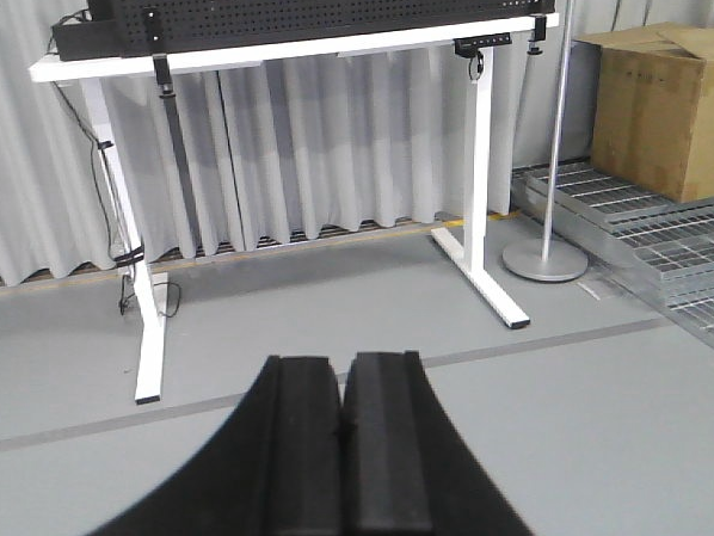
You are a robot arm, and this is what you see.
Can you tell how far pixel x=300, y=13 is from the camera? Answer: Around 1.26 metres.
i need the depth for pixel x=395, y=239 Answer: Around 2.28 metres.
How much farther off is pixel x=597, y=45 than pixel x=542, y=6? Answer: Around 0.76 metres.
